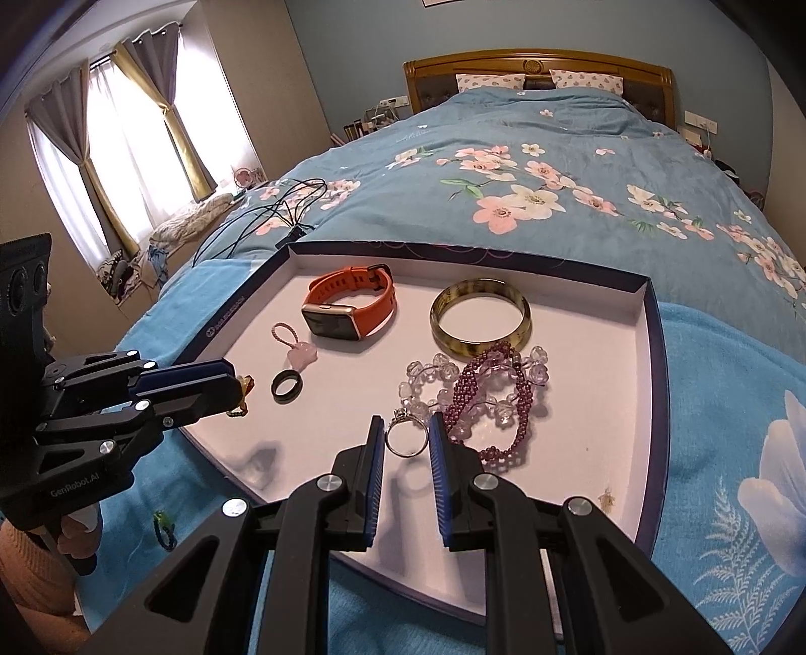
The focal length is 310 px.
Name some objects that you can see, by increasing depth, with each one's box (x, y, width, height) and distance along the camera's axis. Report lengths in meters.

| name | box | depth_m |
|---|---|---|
| white shallow box | [177, 241, 492, 381] | 0.126 |
| clear crystal bead bracelet | [398, 346, 151, 96] | 0.136 |
| dark red beaded bracelet | [444, 341, 89, 122] | 0.146 |
| black ring | [271, 369, 32, 35] | 0.181 |
| orange smartwatch | [301, 265, 95, 76] | 0.189 |
| pink stone charm | [287, 341, 30, 31] | 0.198 |

